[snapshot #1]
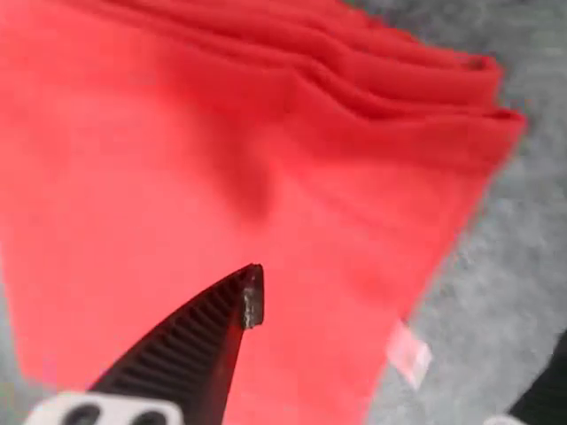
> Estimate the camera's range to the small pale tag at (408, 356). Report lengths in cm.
about 19.5 centimetres
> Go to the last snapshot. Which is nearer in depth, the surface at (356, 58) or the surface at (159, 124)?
the surface at (356, 58)
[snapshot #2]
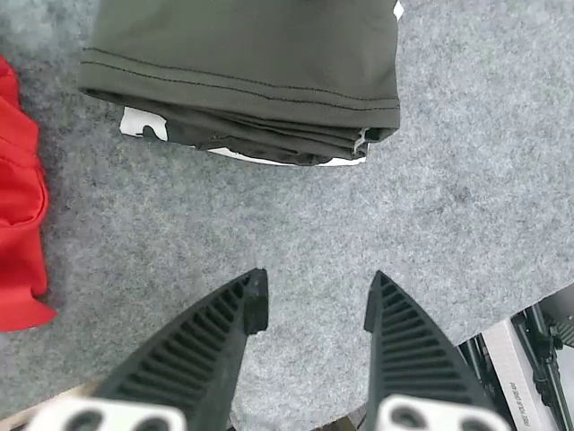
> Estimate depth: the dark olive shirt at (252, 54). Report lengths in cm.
about 19.8 centimetres
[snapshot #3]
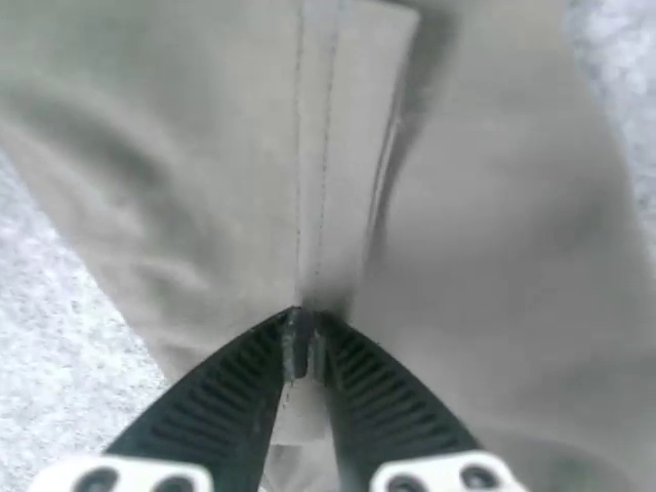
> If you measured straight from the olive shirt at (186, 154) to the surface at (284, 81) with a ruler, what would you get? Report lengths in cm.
about 3.4 centimetres
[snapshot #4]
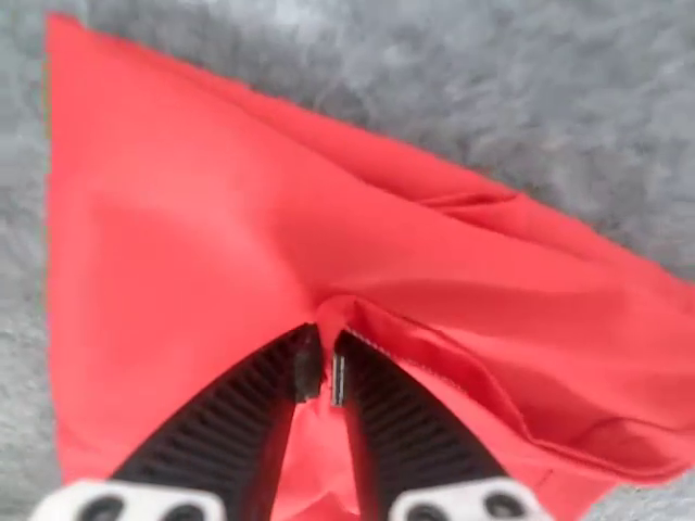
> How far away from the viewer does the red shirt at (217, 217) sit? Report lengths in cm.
about 11.3 centimetres
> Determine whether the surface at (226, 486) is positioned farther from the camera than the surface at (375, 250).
nope
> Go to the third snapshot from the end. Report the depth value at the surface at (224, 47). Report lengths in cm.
about 19.7 centimetres
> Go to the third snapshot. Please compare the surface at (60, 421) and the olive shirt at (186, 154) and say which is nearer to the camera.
the olive shirt at (186, 154)
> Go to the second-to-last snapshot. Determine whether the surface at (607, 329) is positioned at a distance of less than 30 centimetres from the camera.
yep
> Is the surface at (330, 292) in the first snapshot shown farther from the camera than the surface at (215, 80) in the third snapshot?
yep
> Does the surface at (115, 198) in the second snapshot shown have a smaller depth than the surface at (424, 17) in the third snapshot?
nope
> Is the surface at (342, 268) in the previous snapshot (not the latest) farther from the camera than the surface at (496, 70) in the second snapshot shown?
nope
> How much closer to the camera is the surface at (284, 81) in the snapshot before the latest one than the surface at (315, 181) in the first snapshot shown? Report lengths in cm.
5.3 centimetres
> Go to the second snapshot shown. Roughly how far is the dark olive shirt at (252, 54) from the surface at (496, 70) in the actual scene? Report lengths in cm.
about 17.9 centimetres
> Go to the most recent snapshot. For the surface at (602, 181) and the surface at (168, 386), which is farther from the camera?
the surface at (168, 386)
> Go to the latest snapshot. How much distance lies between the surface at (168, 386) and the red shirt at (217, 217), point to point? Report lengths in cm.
about 5.9 centimetres
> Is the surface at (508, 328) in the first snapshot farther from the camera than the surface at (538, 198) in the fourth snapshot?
yep
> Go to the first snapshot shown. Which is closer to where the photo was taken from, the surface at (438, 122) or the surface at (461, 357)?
the surface at (438, 122)
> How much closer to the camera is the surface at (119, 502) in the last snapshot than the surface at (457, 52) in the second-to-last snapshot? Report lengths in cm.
3.3 centimetres
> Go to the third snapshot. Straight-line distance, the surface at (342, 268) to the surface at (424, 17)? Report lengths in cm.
about 6.8 centimetres
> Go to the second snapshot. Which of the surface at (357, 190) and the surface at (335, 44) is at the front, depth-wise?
the surface at (335, 44)
